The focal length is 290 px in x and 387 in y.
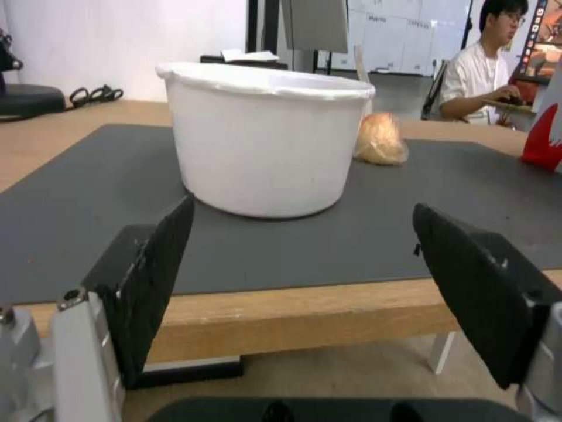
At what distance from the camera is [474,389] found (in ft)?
3.754

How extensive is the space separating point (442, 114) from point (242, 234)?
6.870ft

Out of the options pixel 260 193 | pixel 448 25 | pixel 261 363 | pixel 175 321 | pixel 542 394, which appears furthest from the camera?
pixel 448 25

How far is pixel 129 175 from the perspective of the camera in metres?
0.337

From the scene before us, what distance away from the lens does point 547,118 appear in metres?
0.497

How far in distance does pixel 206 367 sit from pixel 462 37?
338.1 centimetres

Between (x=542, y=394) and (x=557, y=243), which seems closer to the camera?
(x=542, y=394)

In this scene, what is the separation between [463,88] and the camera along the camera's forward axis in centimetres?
187.7

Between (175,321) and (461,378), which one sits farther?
(461,378)

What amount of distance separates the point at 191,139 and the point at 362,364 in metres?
1.167

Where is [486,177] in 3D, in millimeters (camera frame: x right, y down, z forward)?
(330, -43, 449)

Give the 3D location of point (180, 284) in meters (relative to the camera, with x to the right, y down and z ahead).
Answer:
(-0.071, 0.038, 0.201)

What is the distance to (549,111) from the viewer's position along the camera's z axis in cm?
49.2

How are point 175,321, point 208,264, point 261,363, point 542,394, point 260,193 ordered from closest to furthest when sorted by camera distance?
point 542,394, point 175,321, point 208,264, point 260,193, point 261,363

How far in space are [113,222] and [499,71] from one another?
8.181ft

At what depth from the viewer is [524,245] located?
0.286 metres

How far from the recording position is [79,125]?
0.497m

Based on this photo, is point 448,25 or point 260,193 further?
point 448,25

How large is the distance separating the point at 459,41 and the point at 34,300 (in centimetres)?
369.2

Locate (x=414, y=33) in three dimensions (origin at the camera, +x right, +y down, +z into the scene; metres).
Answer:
(1.349, -1.357, 2.826)

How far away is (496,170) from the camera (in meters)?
0.490

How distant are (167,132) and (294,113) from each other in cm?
34.3

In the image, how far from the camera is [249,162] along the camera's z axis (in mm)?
253
